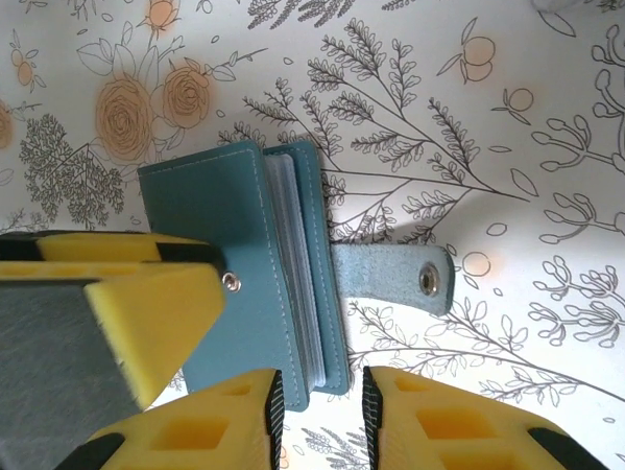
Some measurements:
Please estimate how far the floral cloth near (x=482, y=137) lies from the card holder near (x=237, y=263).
about 9.8 cm
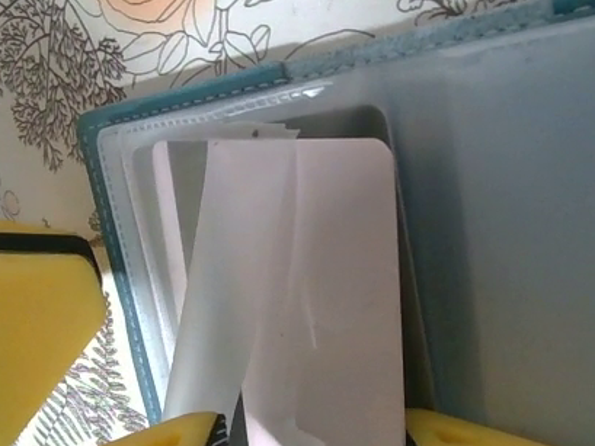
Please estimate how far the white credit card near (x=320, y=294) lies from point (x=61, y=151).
about 9.1 cm
